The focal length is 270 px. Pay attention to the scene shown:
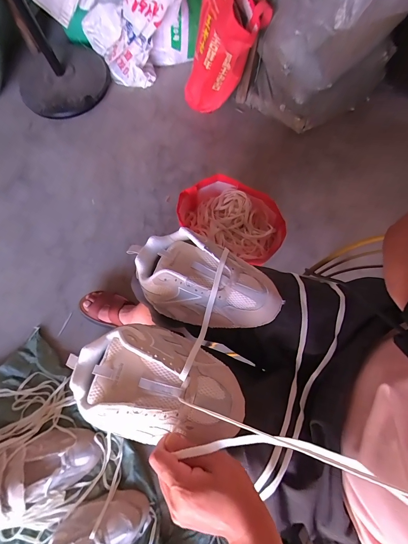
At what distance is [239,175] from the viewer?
4.201 feet

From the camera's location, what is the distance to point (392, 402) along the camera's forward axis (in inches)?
12.04

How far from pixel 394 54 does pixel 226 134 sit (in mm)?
607

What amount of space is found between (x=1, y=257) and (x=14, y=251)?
4.5 cm

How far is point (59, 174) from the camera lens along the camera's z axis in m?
1.042

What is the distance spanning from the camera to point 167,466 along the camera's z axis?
0.943ft

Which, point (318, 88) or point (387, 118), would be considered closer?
point (318, 88)

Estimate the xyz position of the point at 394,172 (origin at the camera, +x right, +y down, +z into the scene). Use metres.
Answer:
(0.841, -0.439, 1.188)

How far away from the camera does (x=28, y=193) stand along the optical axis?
1022 mm

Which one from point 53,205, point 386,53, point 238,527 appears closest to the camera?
point 238,527

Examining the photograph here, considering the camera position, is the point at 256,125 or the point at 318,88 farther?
the point at 256,125

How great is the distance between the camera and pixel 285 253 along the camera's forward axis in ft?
3.254

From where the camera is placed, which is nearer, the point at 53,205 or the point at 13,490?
the point at 13,490

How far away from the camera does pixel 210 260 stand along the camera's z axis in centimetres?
42.1

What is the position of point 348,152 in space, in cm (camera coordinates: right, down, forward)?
(59.9, -49.7, 111.7)

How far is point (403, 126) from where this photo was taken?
105.5 cm

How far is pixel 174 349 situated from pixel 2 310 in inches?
33.11

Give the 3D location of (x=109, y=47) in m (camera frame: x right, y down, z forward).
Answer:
(-0.395, -0.934, 1.123)

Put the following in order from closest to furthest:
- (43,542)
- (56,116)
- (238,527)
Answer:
(238,527), (43,542), (56,116)

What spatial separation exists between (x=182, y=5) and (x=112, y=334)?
4.102 ft

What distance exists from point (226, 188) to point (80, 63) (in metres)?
0.972

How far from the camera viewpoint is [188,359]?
0.368 meters

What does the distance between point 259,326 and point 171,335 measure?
13.5cm
